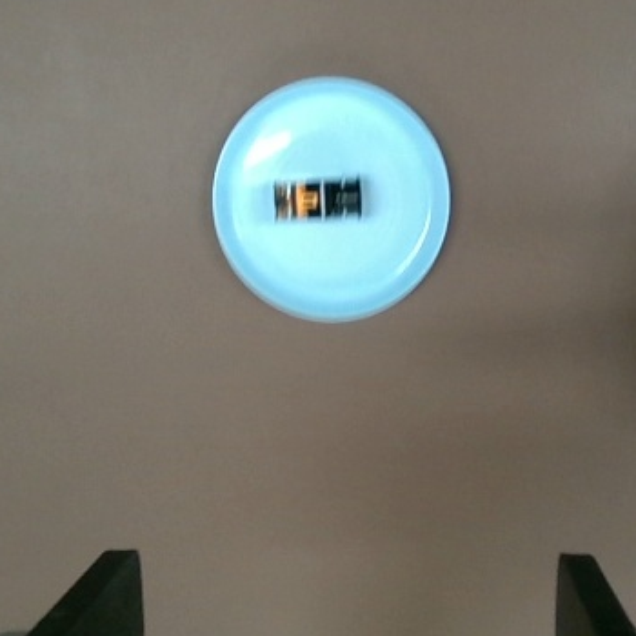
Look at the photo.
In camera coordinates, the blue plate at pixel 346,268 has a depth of 575 mm.
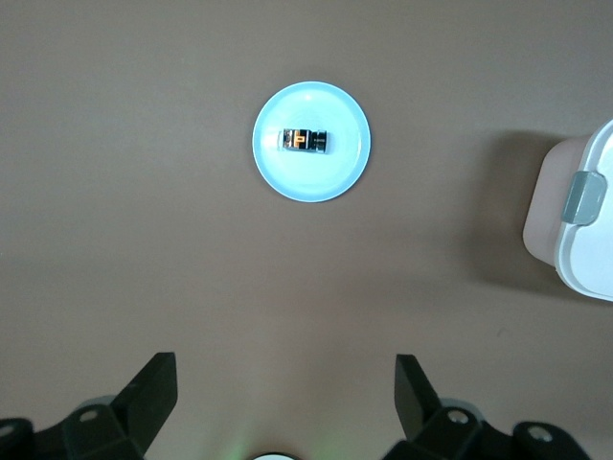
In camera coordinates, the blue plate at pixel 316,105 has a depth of 584 mm.
